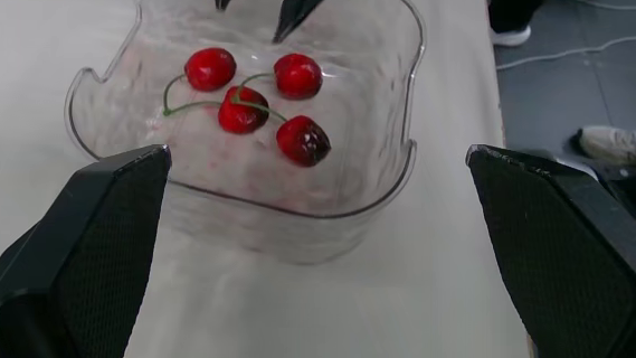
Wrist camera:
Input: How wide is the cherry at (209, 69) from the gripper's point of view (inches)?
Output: 1.3
